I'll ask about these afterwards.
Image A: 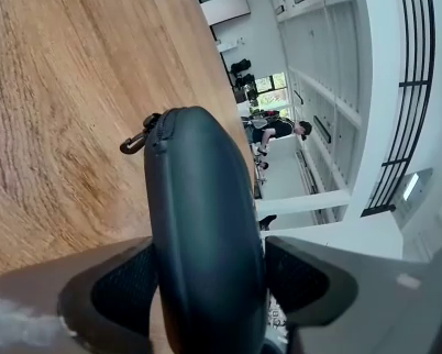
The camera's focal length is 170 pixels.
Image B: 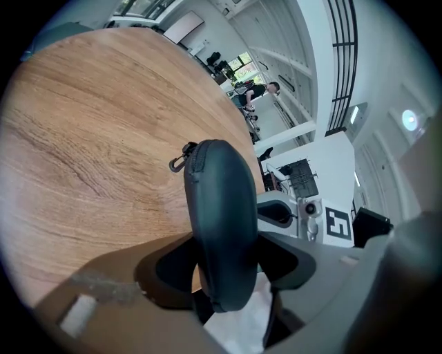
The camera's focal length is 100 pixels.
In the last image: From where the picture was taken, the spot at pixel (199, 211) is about 9 centimetres away.
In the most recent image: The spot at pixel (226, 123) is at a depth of 44 centimetres.
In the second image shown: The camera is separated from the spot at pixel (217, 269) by 8 centimetres.
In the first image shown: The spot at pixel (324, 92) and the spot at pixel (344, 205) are 237 centimetres apart.
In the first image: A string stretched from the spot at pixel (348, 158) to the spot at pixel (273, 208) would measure 177 centimetres.
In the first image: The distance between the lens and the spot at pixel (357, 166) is 232 centimetres.
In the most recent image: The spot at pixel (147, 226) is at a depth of 11 centimetres.
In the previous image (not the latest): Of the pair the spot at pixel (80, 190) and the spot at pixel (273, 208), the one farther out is the spot at pixel (273, 208).
